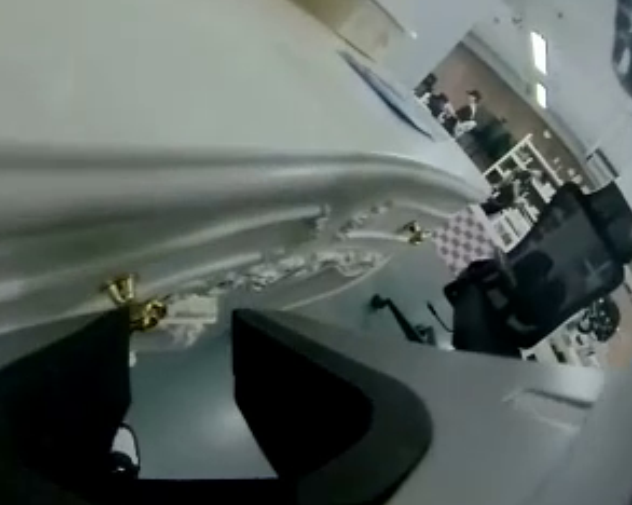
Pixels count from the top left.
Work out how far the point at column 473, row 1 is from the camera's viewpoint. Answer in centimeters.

Approximately 83 cm.

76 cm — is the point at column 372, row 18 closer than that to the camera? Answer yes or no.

Yes.

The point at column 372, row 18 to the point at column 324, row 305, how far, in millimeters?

approx 1110 mm

